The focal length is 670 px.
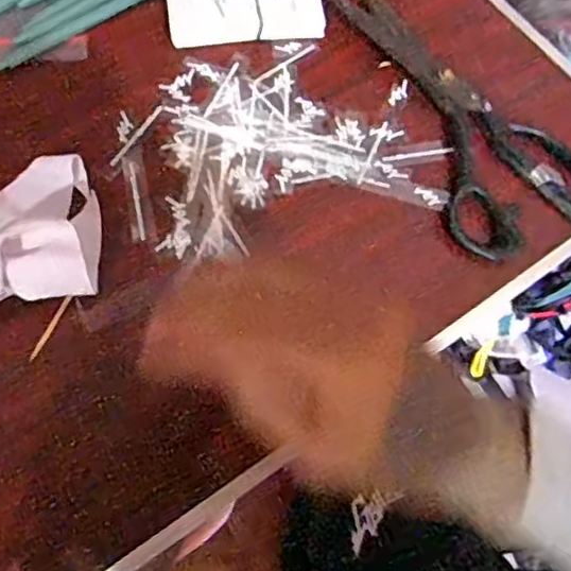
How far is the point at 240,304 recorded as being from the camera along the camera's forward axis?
1.377 ft

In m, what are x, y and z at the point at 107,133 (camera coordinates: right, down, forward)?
(-0.120, -0.103, 0.436)

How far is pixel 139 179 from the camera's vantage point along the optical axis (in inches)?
16.83

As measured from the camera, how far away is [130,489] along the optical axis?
0.369 m

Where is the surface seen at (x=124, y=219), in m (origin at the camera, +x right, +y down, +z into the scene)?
(-0.102, -0.042, 0.416)

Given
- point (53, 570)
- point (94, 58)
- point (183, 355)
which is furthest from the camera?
point (94, 58)

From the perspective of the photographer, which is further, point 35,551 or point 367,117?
point 367,117

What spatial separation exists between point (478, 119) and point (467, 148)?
22 millimetres

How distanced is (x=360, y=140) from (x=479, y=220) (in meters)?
0.093

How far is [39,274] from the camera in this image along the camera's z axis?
36.9cm

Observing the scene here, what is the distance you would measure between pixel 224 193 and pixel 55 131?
0.121 m

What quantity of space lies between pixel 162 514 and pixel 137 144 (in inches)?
9.07

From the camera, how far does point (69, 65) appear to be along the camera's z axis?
44.2 centimetres

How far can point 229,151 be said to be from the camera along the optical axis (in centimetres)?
44.8

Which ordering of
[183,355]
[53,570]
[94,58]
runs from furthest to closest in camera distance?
[94,58] → [183,355] → [53,570]

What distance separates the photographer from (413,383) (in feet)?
1.328

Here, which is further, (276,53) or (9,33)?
(276,53)

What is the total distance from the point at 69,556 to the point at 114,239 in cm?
18.1

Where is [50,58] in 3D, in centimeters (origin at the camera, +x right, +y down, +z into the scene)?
(-16.2, -15.7, 43.8)

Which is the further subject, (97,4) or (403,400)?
(97,4)

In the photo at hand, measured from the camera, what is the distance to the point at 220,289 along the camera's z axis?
41.8cm

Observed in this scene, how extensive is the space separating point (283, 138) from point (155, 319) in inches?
6.10

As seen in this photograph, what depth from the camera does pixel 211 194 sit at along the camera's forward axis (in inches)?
17.11
